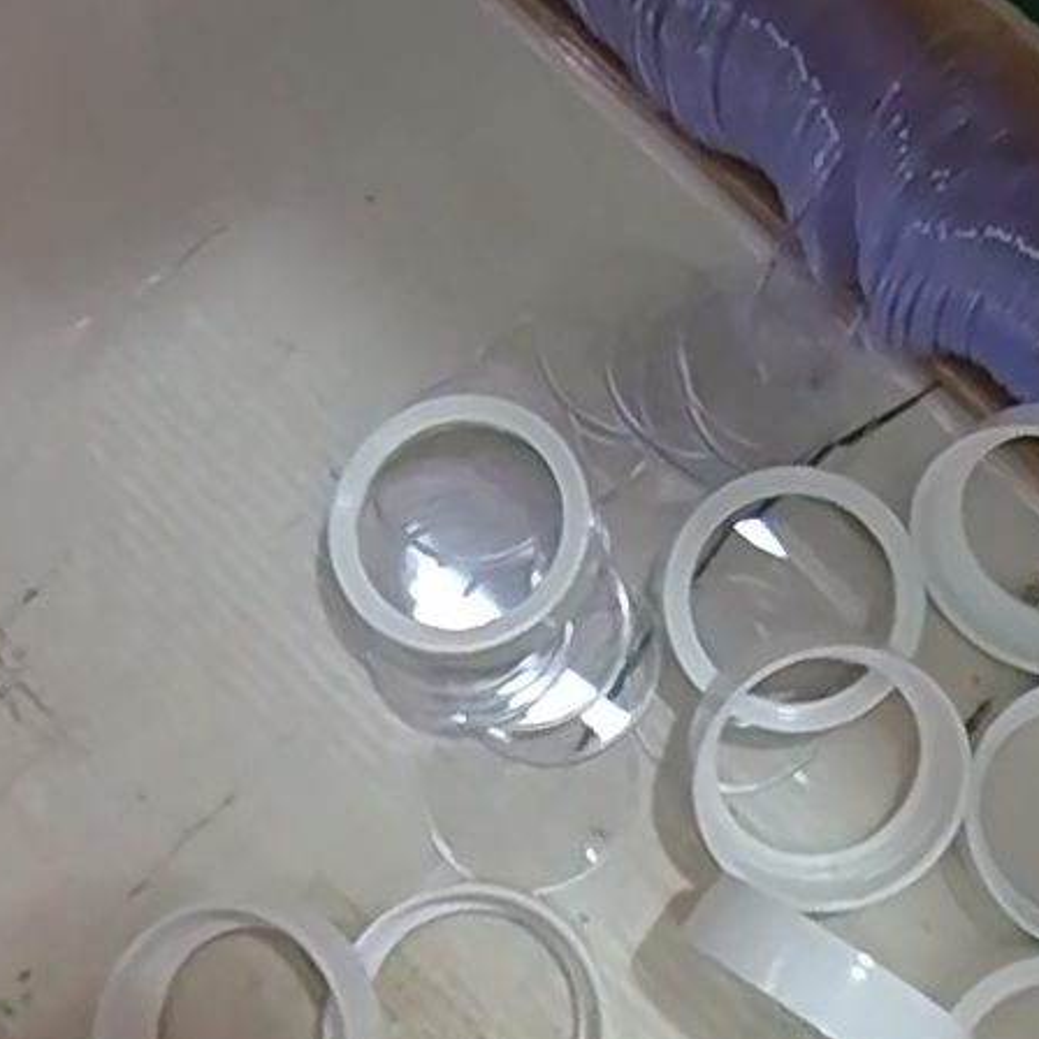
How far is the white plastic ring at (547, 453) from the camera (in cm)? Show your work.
Opposite edges: (326, 523), (593, 523)
True span ≈ 5.3 cm
Span in pixels = 593 - 326 = 267 px
Focal length ≈ 1400 px
Distance from the camera = focal length × true span / span in pixels = 1400 × 5.3 / 267 = 27.8 cm
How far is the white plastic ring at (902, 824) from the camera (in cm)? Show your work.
Opposite edges: (690, 779), (969, 779)
True span ≈ 5.5 cm
Span in pixels = 969 - 690 = 279 px
Distance from the camera = focal length × true span / span in pixels = 1400 × 5.5 / 279 = 27.6 cm
